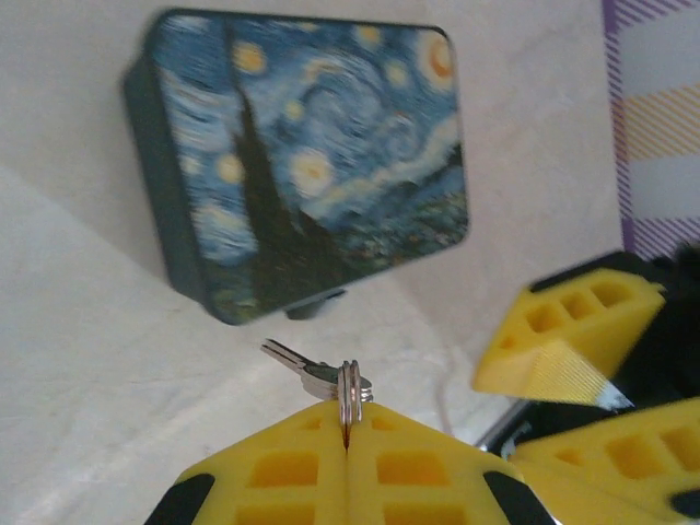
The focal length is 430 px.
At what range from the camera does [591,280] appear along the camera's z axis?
0.146 metres

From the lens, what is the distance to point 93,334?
8.64 inches

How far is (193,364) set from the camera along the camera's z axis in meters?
0.252

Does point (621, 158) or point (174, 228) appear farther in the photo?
point (621, 158)

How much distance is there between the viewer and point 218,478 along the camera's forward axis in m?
0.061

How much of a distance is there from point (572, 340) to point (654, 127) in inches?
23.68

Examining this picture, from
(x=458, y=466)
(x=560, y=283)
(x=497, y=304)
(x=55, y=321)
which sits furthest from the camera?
(x=497, y=304)

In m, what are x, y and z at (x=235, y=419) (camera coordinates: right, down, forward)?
(-0.068, 0.098, 0.271)

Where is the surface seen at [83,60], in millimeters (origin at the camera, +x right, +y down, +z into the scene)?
(-127, -99, 207)

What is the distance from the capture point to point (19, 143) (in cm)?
19.5

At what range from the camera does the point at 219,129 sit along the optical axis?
0.174 m

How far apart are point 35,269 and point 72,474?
107 mm

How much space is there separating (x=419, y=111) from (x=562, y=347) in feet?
0.504

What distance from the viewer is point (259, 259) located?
190mm

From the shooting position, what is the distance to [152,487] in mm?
244

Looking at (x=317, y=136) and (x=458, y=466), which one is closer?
(x=458, y=466)

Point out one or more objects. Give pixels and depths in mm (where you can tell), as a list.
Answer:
- blue painted tin [306,142]: 198 mm
- tiny silvery metal key [298,365]

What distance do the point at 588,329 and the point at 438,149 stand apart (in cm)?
14.7
